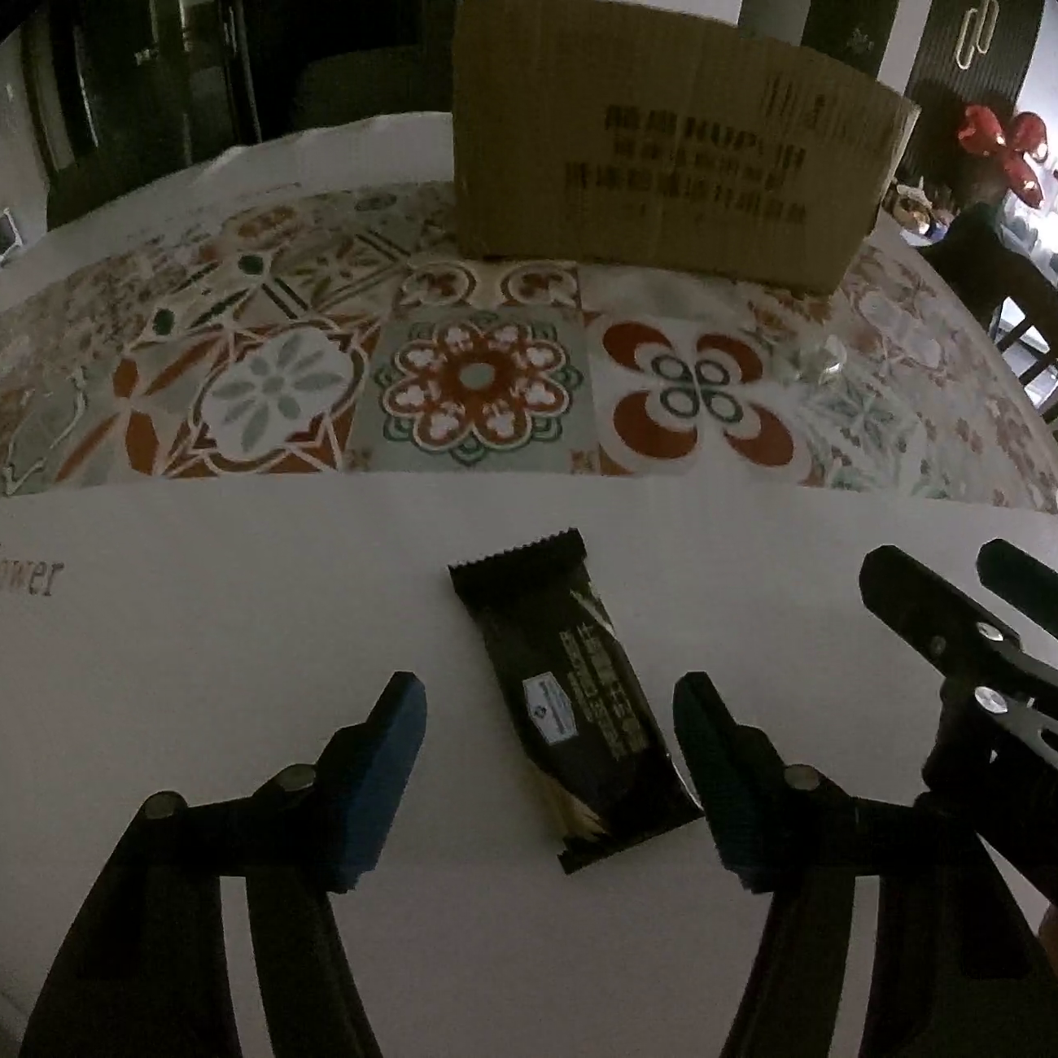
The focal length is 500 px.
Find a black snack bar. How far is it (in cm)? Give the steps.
Pixel: (569, 705)
Edge pixels: (512, 719), (631, 669)
Span in pixels = √((631 − 512)² + (719 − 669)²) = 129 px
Physical span ≈ 3.3 cm
Depth = focal length × physical span / span in pixels = 500 × 3.3 / 129 = 12.8 cm
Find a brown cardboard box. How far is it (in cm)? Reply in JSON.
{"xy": [662, 155], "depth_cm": 17.4}
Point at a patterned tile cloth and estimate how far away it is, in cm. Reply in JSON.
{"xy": [475, 375], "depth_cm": 18.9}
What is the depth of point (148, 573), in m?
0.139
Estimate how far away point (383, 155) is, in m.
0.335
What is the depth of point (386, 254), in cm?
23.5
